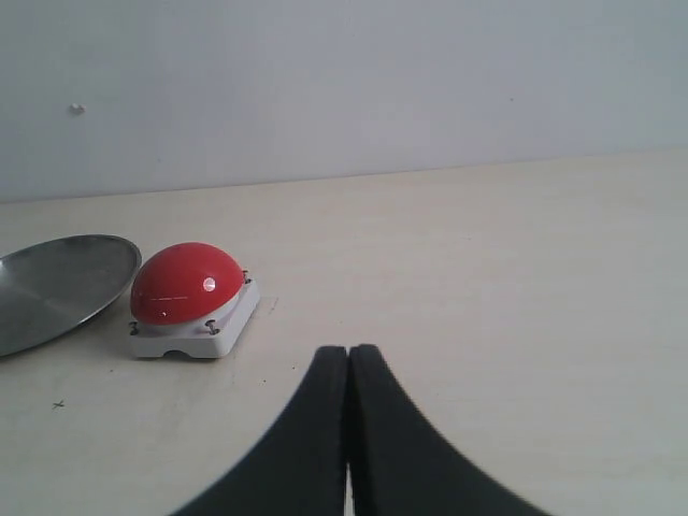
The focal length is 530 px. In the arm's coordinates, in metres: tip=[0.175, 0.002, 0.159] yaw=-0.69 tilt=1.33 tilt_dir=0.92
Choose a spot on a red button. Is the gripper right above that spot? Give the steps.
Red button: pixel (185, 282)
Spot straight below the gripper: below the picture
Offset right in the picture ≈ -0.141 m
Offset up in the picture ≈ 0.242 m
Picture right, in the arm's axes = (cos(yaw), sin(yaw)) = (cos(-0.69), sin(-0.69)) = (0.771, -0.637)
Picture up, in the arm's axes = (-sin(yaw), cos(yaw)) = (0.637, 0.771)
Move = offset right × picture right + offset up × picture up = -0.141 × (0.771, -0.637) + 0.242 × (0.637, 0.771) = (0.045, 0.276) m
Goal = tip + move = (0.175, 0.002) + (0.045, 0.276) = (0.220, 0.278) m
Distance to move = √(0.045² + 0.276²) = 0.280 m
Lined up (within 0.02 m)? 0.280 ≥ 0.02, so no
